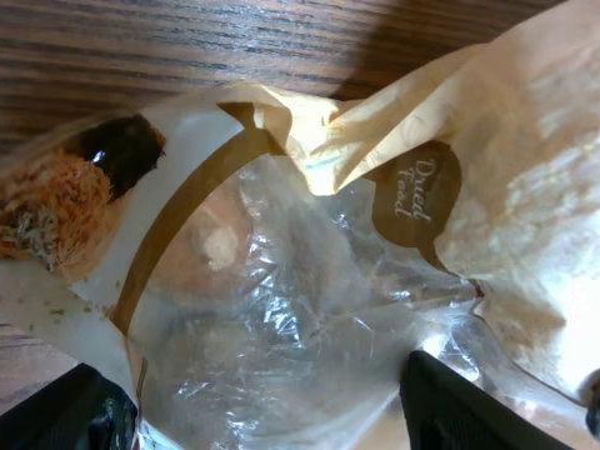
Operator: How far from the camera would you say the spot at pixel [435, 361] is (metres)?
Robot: 0.087m
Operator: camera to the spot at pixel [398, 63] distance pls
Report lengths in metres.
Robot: 0.116m
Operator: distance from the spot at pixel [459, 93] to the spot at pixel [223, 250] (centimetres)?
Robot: 6.5cm
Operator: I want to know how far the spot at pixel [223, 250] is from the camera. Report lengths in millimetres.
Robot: 103mm
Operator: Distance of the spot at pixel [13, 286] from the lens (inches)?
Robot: 3.6in
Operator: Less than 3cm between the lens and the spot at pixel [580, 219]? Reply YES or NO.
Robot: NO
